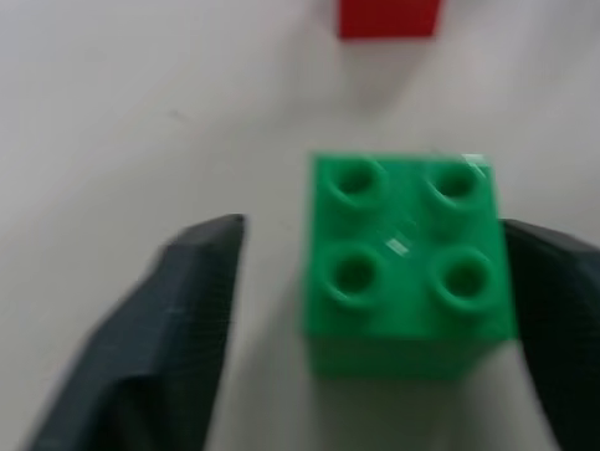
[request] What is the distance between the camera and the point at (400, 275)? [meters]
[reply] 0.079 meters.
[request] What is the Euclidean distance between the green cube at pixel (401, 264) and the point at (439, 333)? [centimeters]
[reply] 1.2 centimeters.
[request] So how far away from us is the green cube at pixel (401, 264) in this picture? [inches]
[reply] 3.1 inches.
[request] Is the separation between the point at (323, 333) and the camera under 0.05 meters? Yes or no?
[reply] No.
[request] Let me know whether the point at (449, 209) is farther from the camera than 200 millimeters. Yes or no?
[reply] No.
